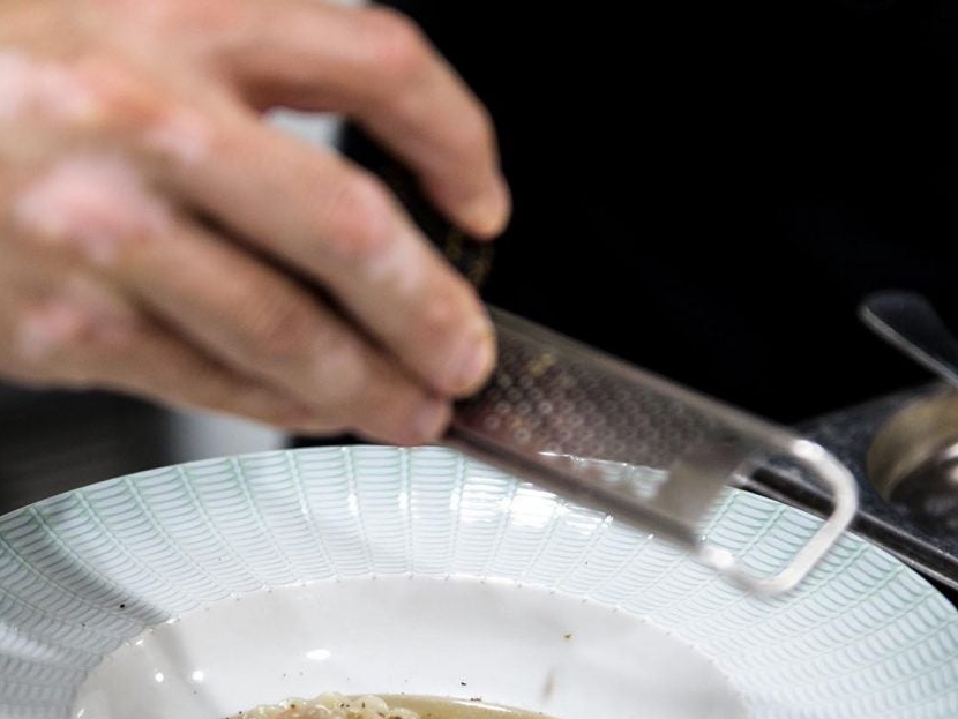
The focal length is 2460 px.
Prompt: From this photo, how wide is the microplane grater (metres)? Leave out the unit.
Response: 0.030

